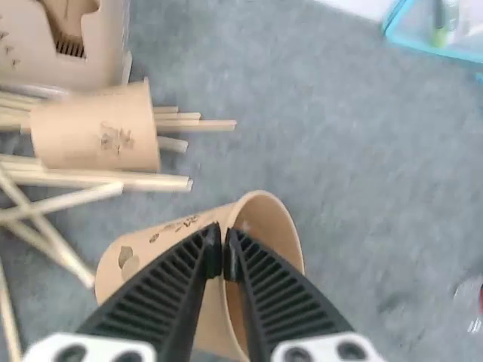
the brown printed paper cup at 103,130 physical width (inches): 2.3
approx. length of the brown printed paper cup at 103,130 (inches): 3.5
